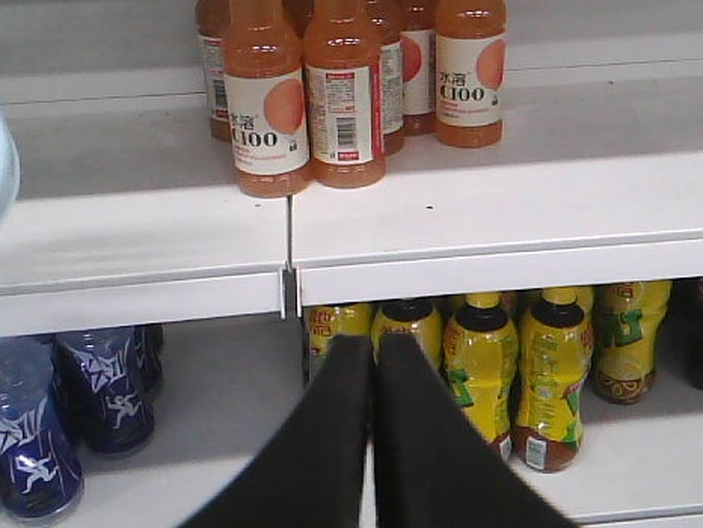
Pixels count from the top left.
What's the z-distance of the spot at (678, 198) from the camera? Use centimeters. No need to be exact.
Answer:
59 centimeters
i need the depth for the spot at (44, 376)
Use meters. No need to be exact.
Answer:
0.67 meters
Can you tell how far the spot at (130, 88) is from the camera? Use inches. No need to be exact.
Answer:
32 inches
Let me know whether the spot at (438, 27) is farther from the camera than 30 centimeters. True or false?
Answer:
true
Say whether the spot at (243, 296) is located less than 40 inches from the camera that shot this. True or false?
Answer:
true
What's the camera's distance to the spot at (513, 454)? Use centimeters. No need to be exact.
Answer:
75 centimeters
